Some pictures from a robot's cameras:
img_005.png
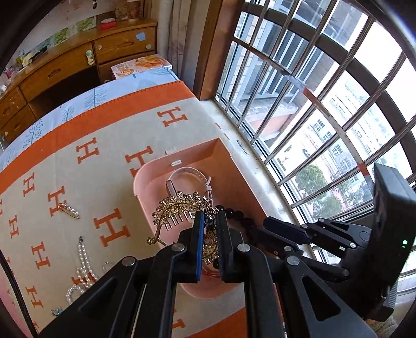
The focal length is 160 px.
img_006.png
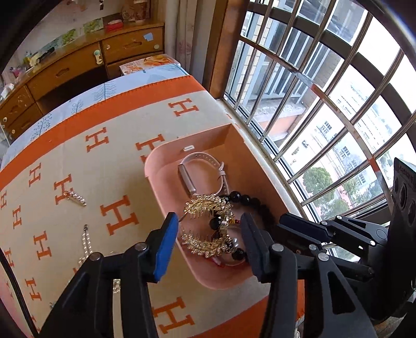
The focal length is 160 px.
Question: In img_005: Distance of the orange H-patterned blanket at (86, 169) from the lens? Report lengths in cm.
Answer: ~21.1 cm

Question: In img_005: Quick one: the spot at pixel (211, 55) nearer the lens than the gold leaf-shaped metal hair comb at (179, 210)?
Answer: no

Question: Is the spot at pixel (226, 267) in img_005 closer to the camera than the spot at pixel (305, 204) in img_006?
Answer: yes

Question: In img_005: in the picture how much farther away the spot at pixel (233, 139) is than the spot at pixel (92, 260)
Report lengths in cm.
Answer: ~59.3 cm

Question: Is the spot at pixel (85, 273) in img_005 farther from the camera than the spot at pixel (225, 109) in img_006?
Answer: no

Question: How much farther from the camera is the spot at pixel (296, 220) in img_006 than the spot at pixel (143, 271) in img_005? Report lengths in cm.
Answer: 7.5 cm

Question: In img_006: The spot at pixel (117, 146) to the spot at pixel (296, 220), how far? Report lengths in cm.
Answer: ~26.8 cm

